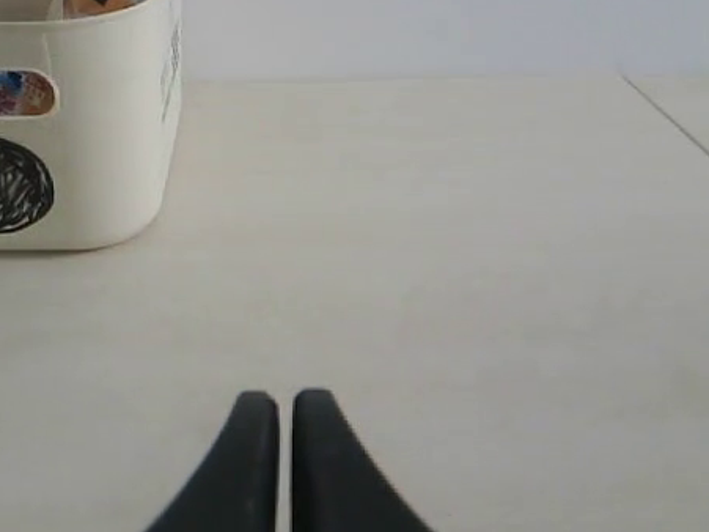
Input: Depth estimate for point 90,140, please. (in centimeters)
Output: It's about 40.2cm away.
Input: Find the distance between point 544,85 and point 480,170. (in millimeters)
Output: About 179mm apart.
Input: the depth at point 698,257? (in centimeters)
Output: Its depth is about 48.2cm.
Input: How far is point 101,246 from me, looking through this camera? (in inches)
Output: It's roughly 17.8in from the lens.
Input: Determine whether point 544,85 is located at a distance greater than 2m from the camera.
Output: No
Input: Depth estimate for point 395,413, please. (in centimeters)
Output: Point 395,413 sits about 36.2cm away.
